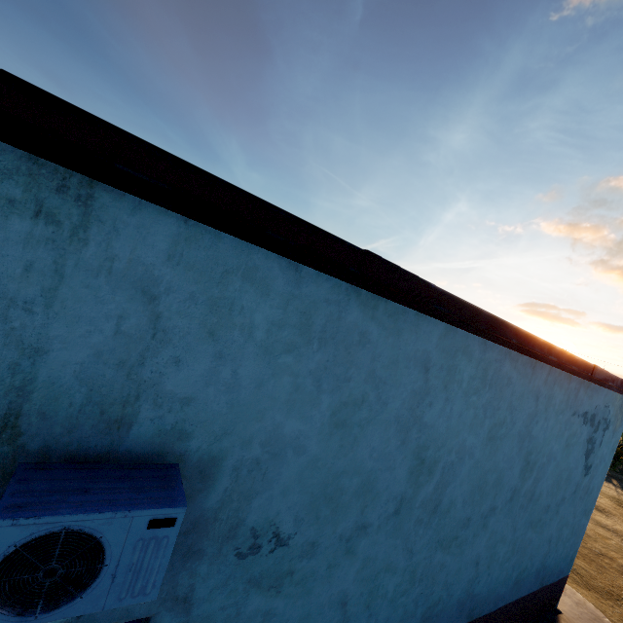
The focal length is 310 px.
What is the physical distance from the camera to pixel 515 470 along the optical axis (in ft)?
14.6

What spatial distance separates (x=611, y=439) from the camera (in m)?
6.36

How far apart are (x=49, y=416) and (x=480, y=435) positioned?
4169 mm

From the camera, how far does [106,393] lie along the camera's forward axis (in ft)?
5.70

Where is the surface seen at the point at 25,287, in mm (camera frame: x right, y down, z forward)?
(-1361, -114, 1483)

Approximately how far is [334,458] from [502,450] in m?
2.83

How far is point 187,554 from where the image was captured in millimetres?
2170

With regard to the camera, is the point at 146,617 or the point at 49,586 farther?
the point at 146,617

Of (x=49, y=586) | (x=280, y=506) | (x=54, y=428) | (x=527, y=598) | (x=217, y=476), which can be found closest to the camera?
(x=49, y=586)

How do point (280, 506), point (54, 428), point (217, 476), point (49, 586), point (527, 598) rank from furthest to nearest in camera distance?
point (527, 598), point (280, 506), point (217, 476), point (54, 428), point (49, 586)

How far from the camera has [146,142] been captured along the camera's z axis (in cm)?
154

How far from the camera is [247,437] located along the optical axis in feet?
7.30

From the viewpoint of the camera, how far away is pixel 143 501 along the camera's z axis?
62.2 inches

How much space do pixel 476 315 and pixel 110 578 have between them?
11.0 feet

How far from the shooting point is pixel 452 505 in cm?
379

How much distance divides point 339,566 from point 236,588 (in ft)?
3.45

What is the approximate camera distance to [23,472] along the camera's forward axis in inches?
59.6

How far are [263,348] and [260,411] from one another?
0.47m

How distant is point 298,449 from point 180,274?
160 centimetres

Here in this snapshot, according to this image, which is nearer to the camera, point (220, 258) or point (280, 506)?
point (220, 258)

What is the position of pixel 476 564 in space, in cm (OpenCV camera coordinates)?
(234, 358, 442)

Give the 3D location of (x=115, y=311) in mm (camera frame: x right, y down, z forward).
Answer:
(-1058, -3, 1681)

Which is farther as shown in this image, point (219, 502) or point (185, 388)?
point (219, 502)
